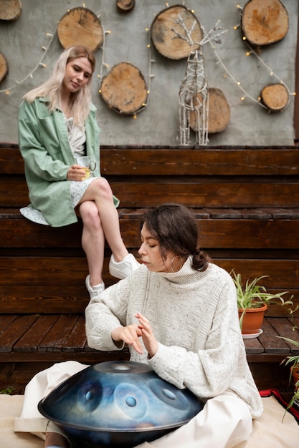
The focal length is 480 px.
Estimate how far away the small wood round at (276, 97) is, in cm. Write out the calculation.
Edges: (260, 97), (289, 97)
Physical span ≈ 26.8 cm
Span in pixels = 289 - 260 = 29 px
Distance = focal length × physical span / span in pixels = 480 × 26.8 / 29 = 443.6 cm
